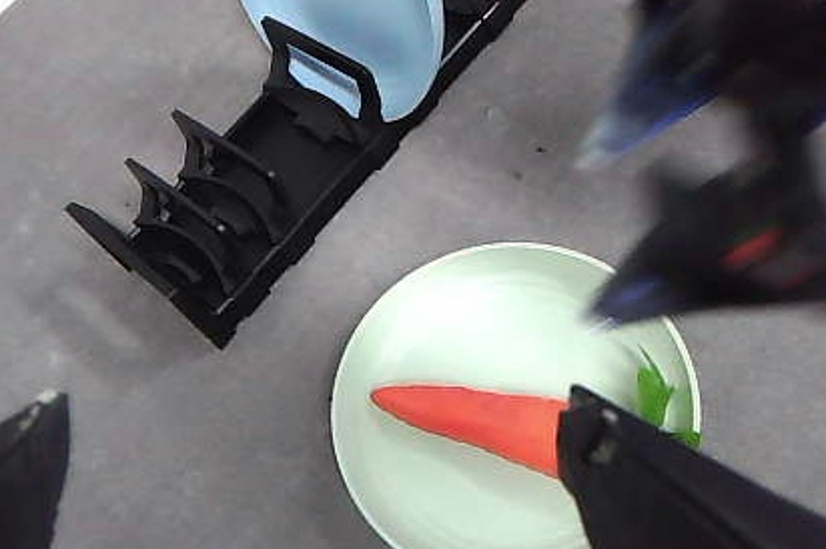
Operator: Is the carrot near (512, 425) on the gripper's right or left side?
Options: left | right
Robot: right
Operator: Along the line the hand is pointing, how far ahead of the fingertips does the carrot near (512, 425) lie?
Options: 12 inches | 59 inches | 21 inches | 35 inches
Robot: 12 inches
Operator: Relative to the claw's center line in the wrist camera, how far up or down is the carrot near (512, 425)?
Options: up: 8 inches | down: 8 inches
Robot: down: 8 inches
